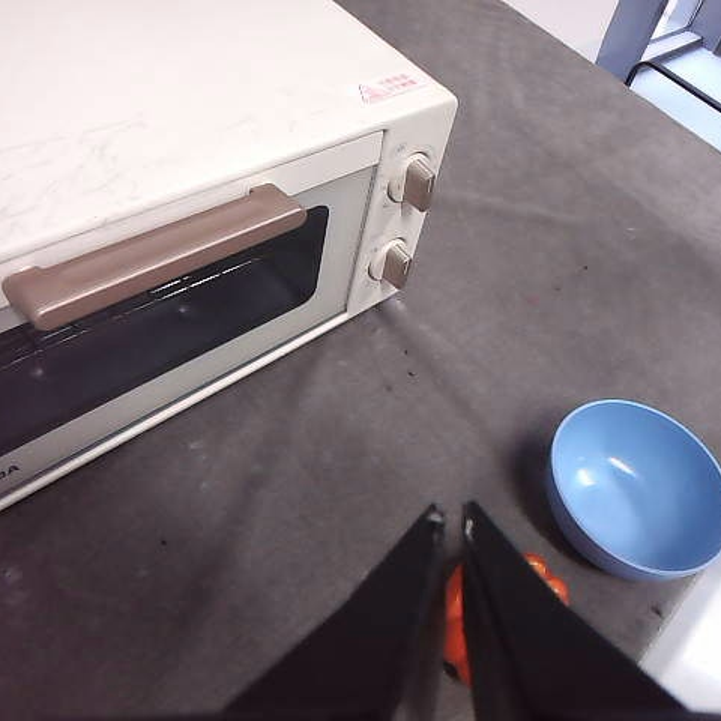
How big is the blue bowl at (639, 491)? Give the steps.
Actual size ≈ 13.5 cm
Edge pixels: (563, 420), (708, 564)
Size in the image = √((708 − 563)² + (564 − 420)²) = 204 px
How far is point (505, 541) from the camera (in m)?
0.10
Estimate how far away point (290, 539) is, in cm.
44.0
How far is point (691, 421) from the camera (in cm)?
60.8
